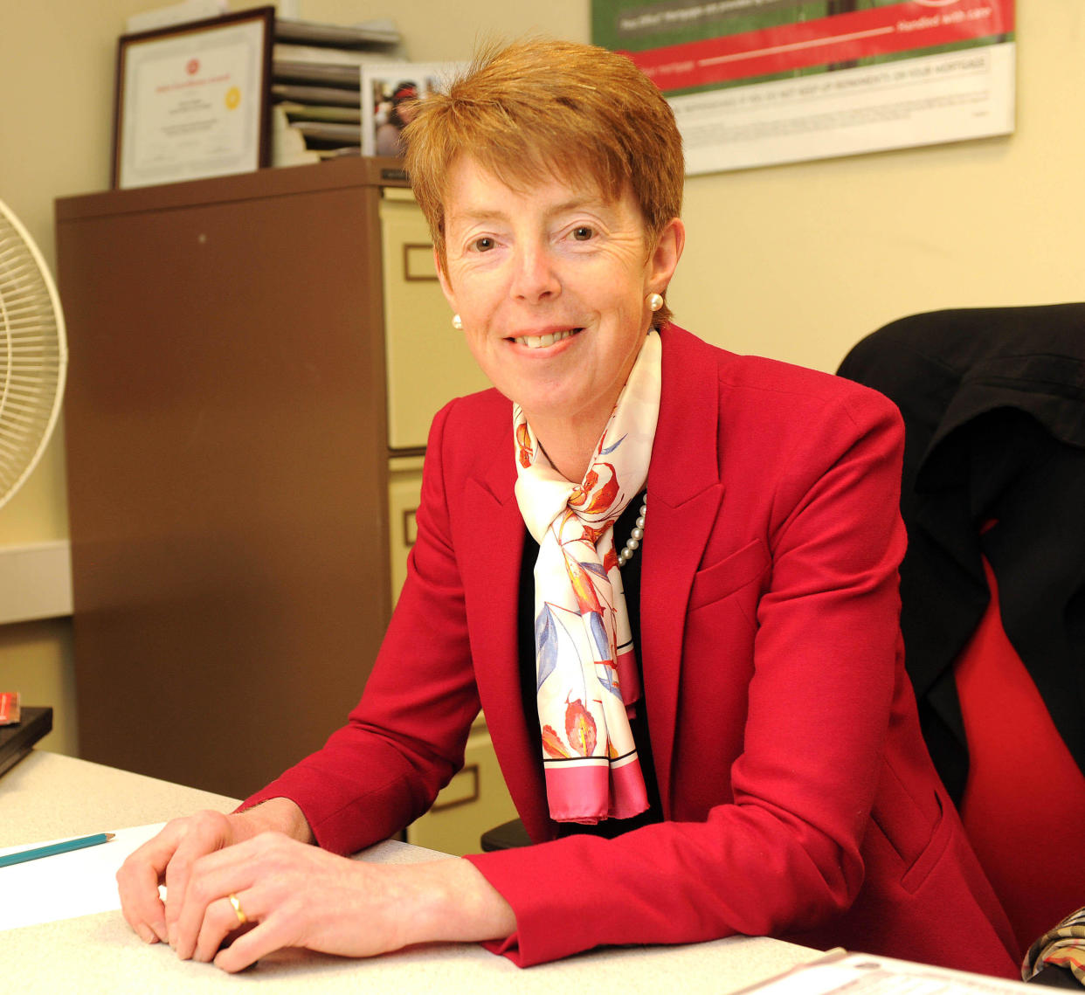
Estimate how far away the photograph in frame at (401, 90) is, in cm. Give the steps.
Edge pixels: (360, 67), (467, 67)
True span ≈ 18.0 cm
Apparent span = 467 - 360 = 107 px
Focal length ≈ 1250 px
Depth = focal length * true span / apparent span = 1250 * 18.0 / 107 = 210.3 cm
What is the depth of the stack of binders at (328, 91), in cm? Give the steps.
Edge pixels: (304, 20), (304, 164)
True span ≈ 25.6 cm
Apparent span = 164 - 20 = 144 px
Depth = focal length * true span / apparent span = 1250 * 25.6 / 144 = 222.2 cm
